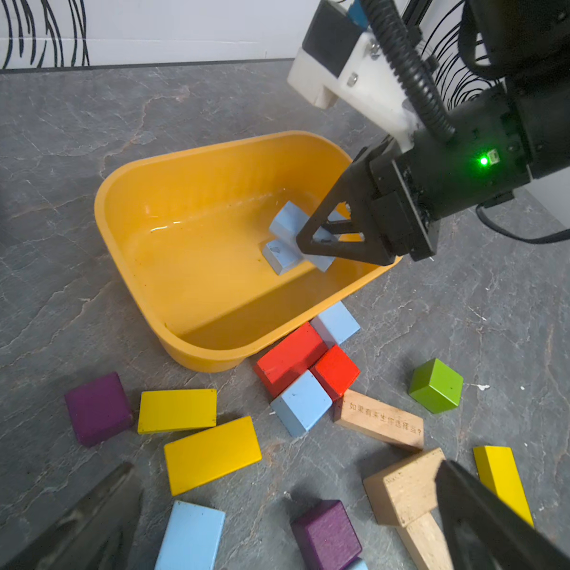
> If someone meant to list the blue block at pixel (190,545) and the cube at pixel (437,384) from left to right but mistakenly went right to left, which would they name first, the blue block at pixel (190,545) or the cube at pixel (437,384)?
the cube
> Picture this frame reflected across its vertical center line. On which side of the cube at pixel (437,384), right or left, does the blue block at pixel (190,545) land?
right
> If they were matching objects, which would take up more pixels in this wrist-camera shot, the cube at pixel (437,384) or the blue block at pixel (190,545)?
the blue block
